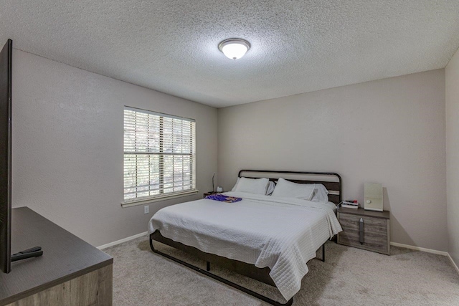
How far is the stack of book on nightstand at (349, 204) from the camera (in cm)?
337.3
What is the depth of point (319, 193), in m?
3.55
